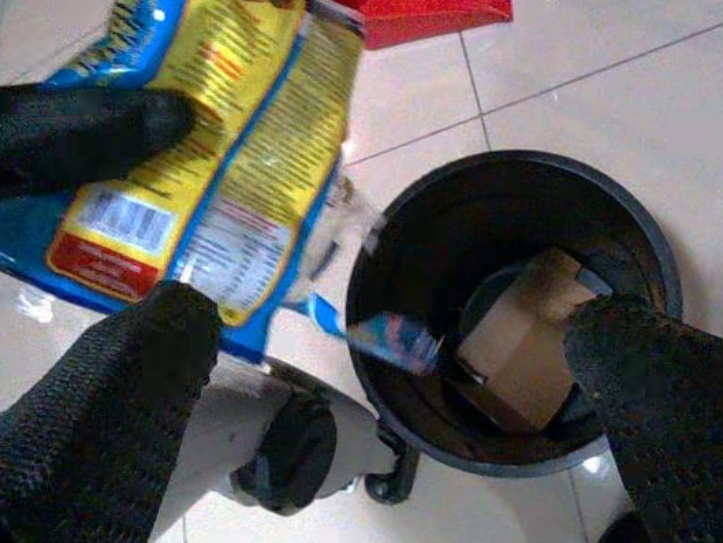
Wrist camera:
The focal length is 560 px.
Prompt: How far does the surface at (156, 464) lie from the point of view of this shot? Tell me briefly.
Response: Close to 7.6 centimetres.

Prompt: Could you check if the surface at (96, 114) is closer to the camera than 27 centimetres? True or false?
Response: True.

Prompt: How far is the surface at (156, 464) away from the surface at (312, 163)? Answer in a sentence.
Response: It's about 16.6 centimetres.

Prompt: distance from the surface at (256, 23) to the surface at (96, 114)? Tell me briefly.
Response: Close to 6.6 centimetres.

Prompt: Which of the surface at (679, 406) and the surface at (312, 163) is at the front, depth-wise? Answer in a sentence.
Response: The surface at (679, 406) is closer.

Prompt: How far from the camera would you say the surface at (208, 101) is? Tell me briefly.
Response: 19.8 centimetres.

